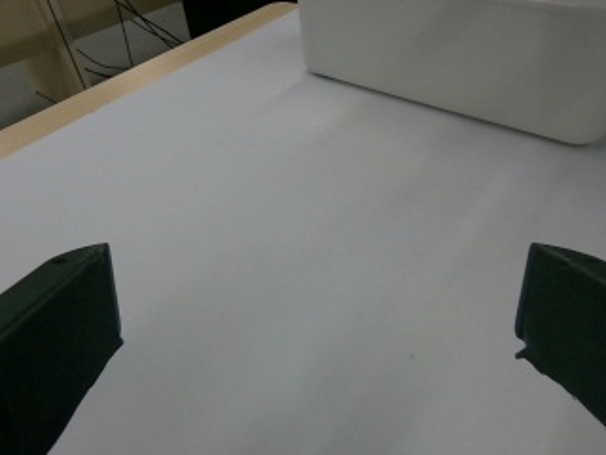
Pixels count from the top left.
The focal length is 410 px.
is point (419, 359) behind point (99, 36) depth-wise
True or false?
false
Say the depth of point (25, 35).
1.38m
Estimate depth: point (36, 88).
1.83m
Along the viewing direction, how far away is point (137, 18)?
1.57m
